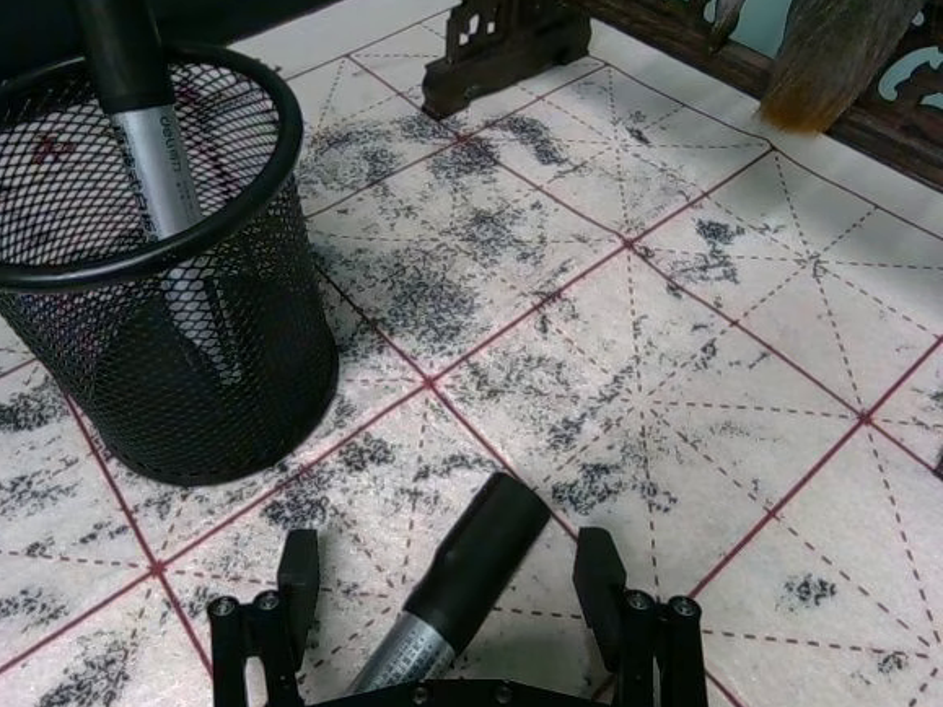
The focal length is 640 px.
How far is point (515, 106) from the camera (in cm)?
31.2
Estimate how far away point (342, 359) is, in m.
0.226
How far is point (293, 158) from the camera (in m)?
0.145
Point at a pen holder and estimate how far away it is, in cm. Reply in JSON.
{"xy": [147, 331], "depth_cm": 14.5}
